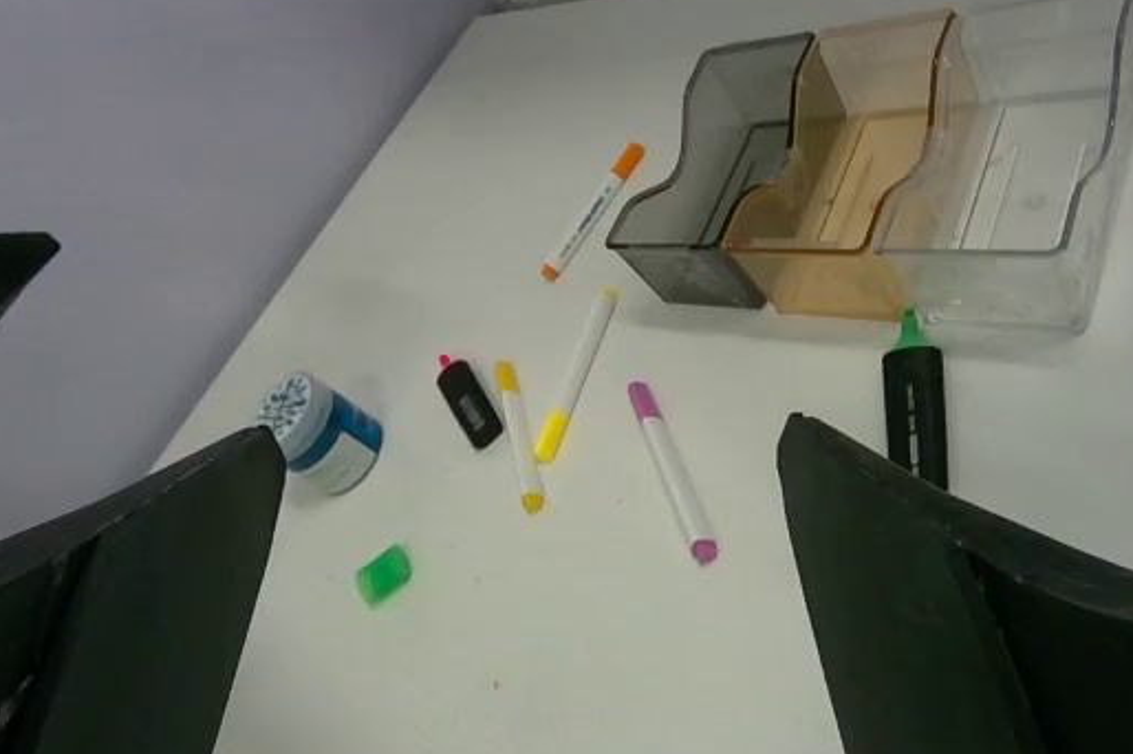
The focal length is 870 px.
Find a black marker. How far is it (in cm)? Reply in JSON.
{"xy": [915, 402], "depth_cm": 39.3}
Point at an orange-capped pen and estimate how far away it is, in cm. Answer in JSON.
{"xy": [631, 155], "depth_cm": 64.1}
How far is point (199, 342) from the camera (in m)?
0.863
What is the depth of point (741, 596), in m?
0.404
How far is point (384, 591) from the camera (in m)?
0.539
